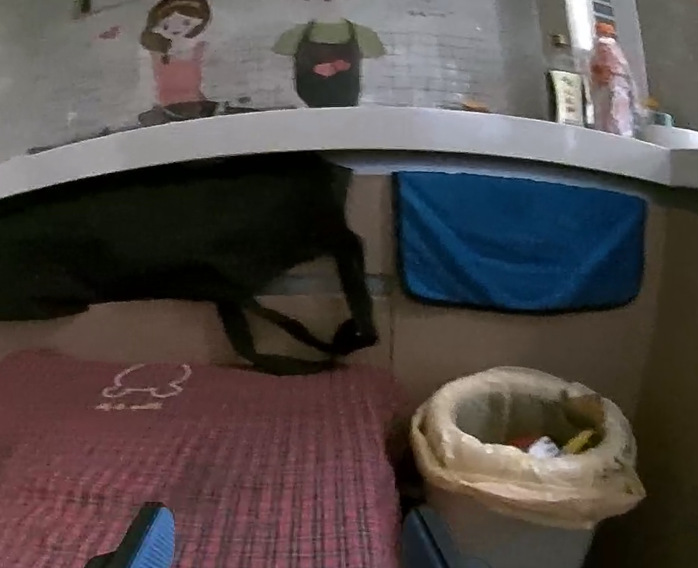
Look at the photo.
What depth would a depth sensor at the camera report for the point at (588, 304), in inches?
23.2 inches or so.
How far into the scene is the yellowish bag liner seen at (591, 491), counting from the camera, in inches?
I'd say 14.5 inches.
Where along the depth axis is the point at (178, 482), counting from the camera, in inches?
About 14.0 inches from the camera.
